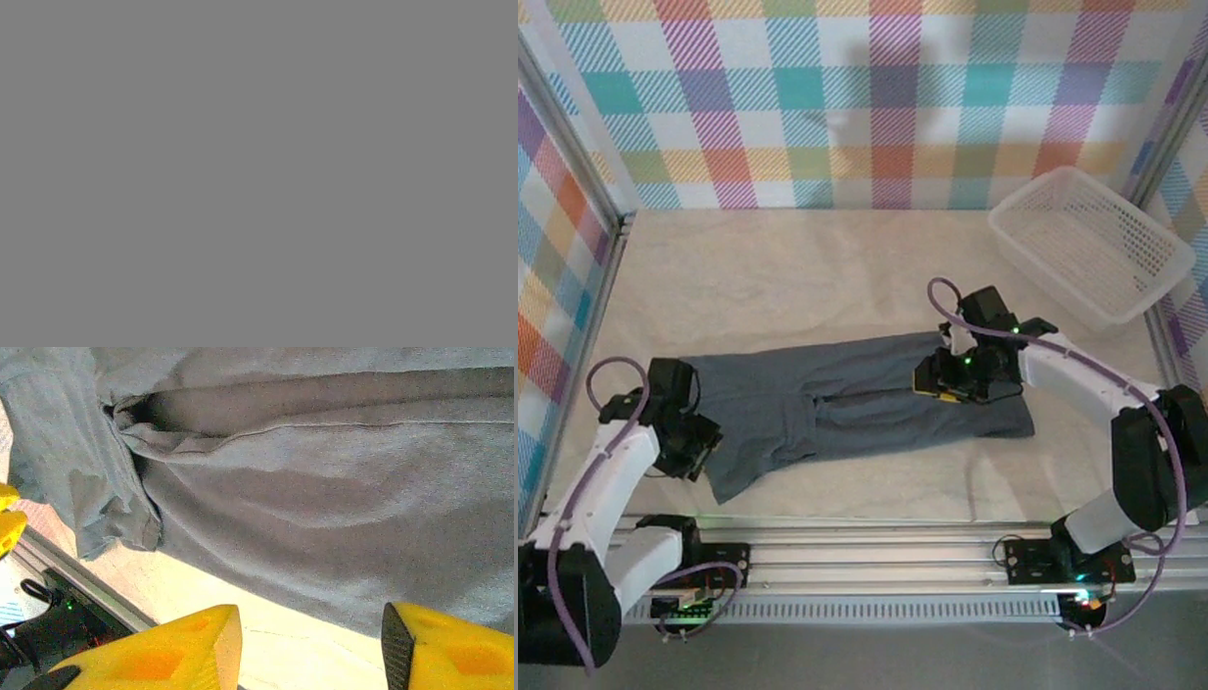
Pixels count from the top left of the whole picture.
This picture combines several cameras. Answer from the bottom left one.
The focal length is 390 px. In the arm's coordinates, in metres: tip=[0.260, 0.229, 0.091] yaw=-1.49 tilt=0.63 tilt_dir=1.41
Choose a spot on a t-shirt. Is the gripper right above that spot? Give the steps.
T-shirt: pixel (369, 438)
Spot straight below the gripper: (420, 519)
Offset right in the image ≈ -0.021 m
Offset up in the image ≈ 0.031 m
Image right, in the arm's axes = (cos(yaw), sin(yaw)) = (cos(-1.49), sin(-1.49)) = (0.081, -0.997)
Image up, in the arm's axes = (-sin(yaw), cos(yaw)) = (0.997, 0.081)
Move = offset right × image right + offset up × image up = -0.021 × (0.081, -0.997) + 0.031 × (0.997, 0.081) = (0.029, 0.023) m
New position = tip + move = (0.260, 0.229) + (0.029, 0.023) = (0.289, 0.252) m
Length of the move = √(0.029² + 0.023²) = 0.037 m
Lined up (within 0.02 m)? 0.037 ≥ 0.02, so no
